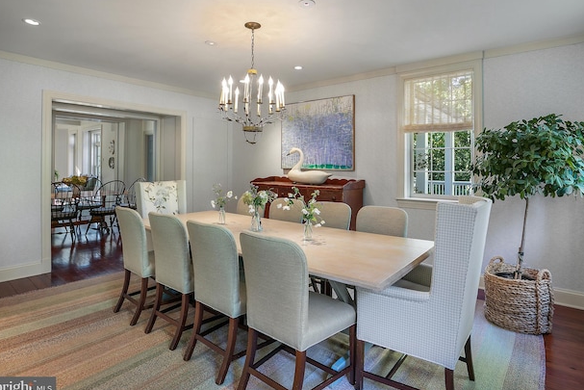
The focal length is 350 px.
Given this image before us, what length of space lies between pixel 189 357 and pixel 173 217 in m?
0.92

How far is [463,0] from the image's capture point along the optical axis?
2501 millimetres

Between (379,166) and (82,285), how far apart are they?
143 inches

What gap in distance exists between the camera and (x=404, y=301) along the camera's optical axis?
178cm

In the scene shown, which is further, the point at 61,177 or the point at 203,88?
the point at 61,177

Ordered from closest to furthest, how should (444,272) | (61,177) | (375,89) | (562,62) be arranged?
(444,272), (562,62), (375,89), (61,177)

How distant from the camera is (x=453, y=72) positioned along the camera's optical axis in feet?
12.5

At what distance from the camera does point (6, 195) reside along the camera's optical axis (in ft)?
12.9

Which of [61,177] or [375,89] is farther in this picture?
[61,177]

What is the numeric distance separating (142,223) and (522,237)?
10.2ft

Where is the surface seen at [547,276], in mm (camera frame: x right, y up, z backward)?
(2025, -647, -2748)

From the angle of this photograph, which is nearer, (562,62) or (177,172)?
(562,62)

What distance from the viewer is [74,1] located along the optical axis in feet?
8.55

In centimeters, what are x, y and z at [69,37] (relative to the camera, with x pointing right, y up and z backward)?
(-209, 149, -333)

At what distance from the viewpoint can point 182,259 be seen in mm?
2405

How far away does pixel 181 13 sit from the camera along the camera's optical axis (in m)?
2.79

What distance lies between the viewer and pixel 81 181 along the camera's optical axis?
6973 millimetres

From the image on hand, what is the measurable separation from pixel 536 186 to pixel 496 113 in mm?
1128

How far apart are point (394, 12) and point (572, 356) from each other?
2784mm

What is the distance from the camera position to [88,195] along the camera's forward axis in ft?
21.9

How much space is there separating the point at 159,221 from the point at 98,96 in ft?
9.92

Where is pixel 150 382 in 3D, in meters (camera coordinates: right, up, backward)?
(-0.83, -1.10, -2.08)

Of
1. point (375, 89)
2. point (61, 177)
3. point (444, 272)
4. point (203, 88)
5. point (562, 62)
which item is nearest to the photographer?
point (444, 272)
